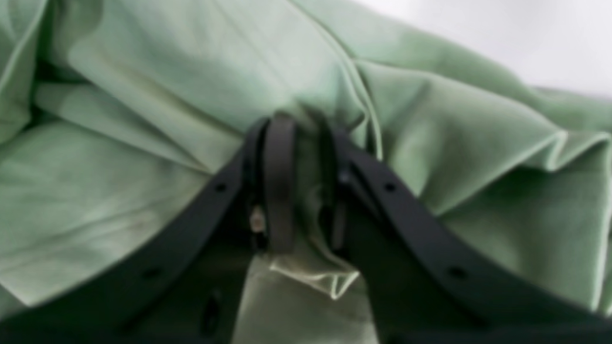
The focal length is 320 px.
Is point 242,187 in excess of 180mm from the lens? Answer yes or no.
no

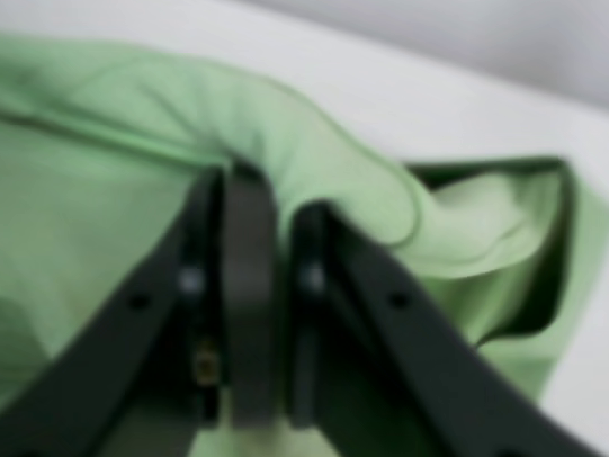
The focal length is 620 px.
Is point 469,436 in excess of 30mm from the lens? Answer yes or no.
yes

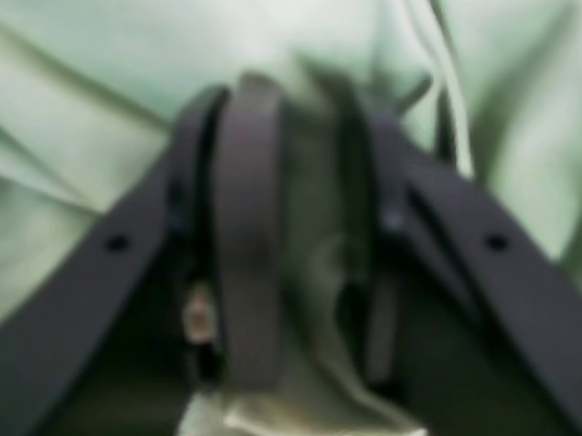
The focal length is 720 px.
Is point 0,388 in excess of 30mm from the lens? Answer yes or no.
yes

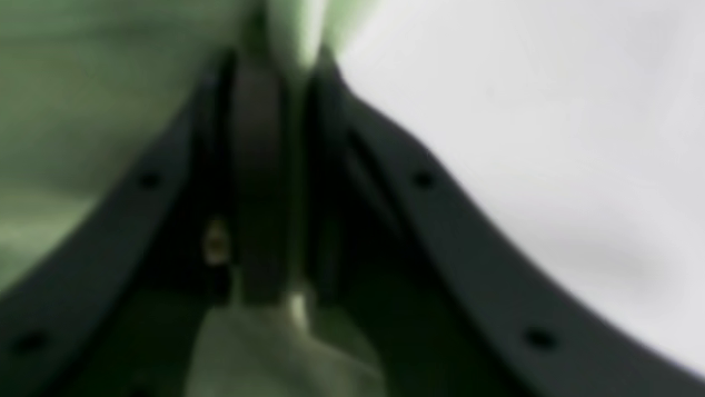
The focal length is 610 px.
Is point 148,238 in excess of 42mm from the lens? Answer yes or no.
yes

